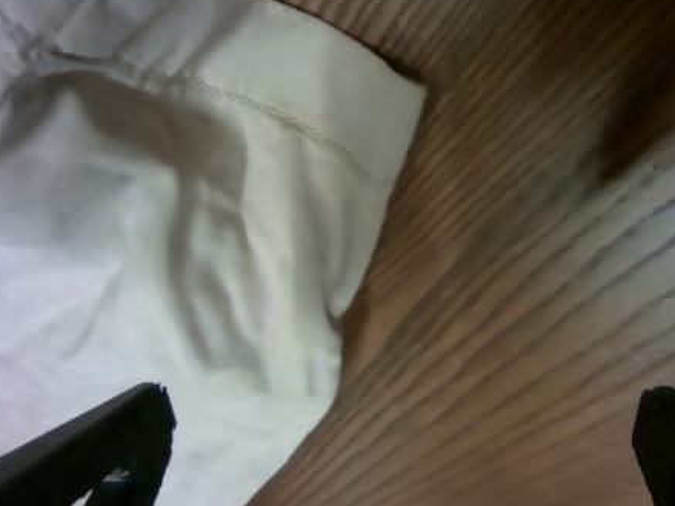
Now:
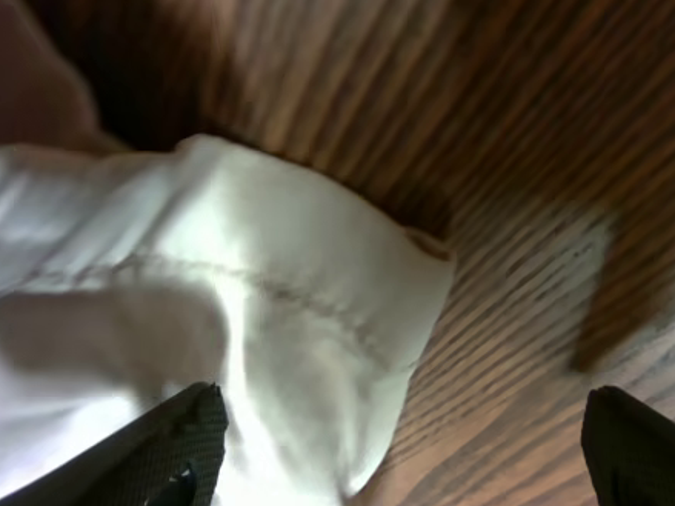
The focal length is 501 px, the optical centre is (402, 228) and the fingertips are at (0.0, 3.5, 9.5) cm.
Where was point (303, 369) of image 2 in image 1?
[302, 189]
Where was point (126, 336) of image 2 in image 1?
[170, 129]
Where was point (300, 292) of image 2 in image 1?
[305, 125]
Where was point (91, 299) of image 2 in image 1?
[150, 100]
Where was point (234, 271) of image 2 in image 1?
[255, 103]
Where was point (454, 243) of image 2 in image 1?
[427, 82]
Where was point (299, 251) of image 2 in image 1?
[306, 90]
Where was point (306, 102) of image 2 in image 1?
out of view
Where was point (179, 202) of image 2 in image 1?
[219, 36]
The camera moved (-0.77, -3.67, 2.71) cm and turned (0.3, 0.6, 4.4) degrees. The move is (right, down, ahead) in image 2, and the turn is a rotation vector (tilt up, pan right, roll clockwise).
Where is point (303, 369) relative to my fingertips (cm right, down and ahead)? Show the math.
Same point in image 1: (302, 189)
Lens distortion: small
Without the rotation = (302, 189) rotated by (-0.3, -0.6, -4.4) degrees = (294, 200)
Parallax in y = 200 − 369 = -169 px
Pixels from centre = 200 − 228 = -28 px
Depth = (focal length × move down − pixels from centre × move ahead) / parallax = (501 × (-3.67) − (-28) × 2.71) / (-169) = (-1838.67 − (-75.88)) / (-169) = -1762.79 / (-169) = 10.4 cm
Right of the camera = (x − centre x) × depth / focal length = (303 − 402) × 10.4 / 501 = -2.1 cm
Down from the camera = (y − centre y) × depth / focal length = (369 − 228) × 10.4 / 501 = 2.9 cm
From the fingertips = (right, down, depth) − fingertips = (-2.1, 2.9, 10.4) − (0.0, 3.5, 9.5) = (-2.1, -0.6, 0.9) cm
Would the fingertips close on that exact spot? maybe
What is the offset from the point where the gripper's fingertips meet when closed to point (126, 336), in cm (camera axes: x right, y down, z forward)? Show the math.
Same point in image 1: (170, 129)
Lens distortion: small
Without the rotation = (170, 129) rotated by (-0.3, -0.6, -4.4) degrees = (157, 150)
Parallax in y = 150 − 336 = -186 px
Pixels from centre = 150 − 228 = -78 px
Depth = (focal length × move down − pixels from centre × move ahead) / parallax = (501 × (-3.67) − (-78) × 2.71) / (-186) = (-1838.67 − (-211.38)) / (-186) = -1627.29 / (-186) = 8.7 cm
Right of the camera = (x − centre x) × depth / focal length = (126 − 402) × 8.7 / 501 = -4.8 cm
Down from the camera = (y − centre y) × depth / focal length = (336 − 228) × 8.7 / 501 = 1.9 cm
From the fingertips = (right, down, depth) − fingertips = (-4.8, 1.9, 8.7) − (0.0, 3.5, 9.5) = (-4.8, -1.6, -0.8) cm
Would the fingertips close on that exact spot? maybe
